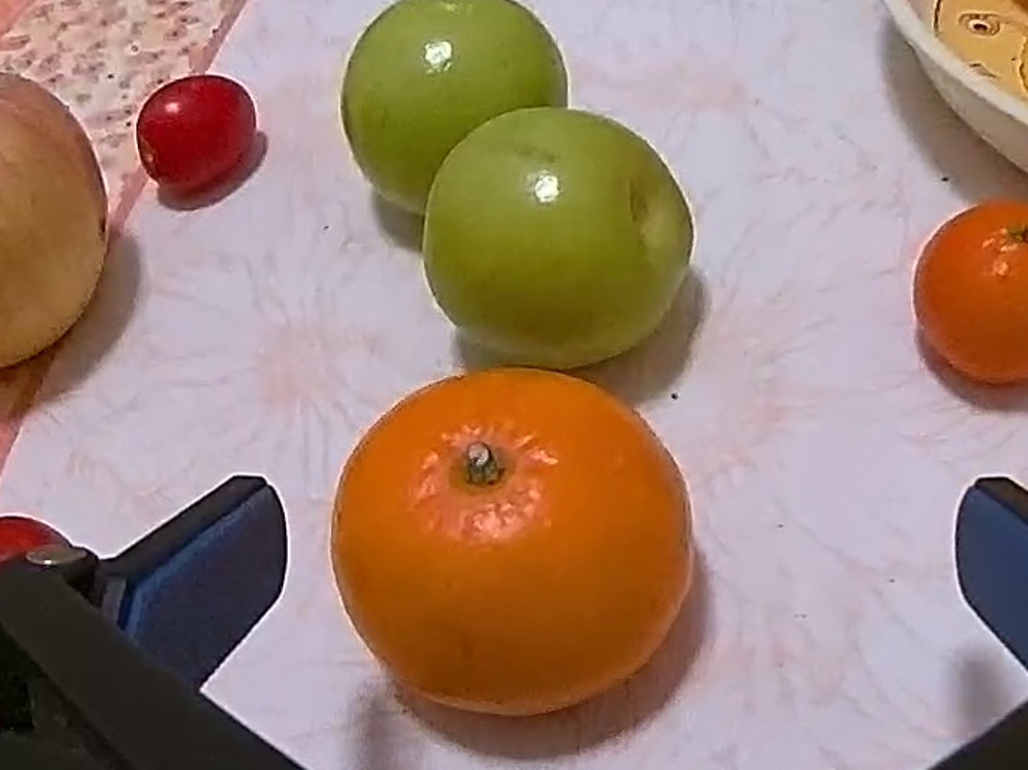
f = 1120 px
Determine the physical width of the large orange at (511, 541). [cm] ~5.6 centimetres.
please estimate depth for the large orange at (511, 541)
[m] ~0.156 metres.
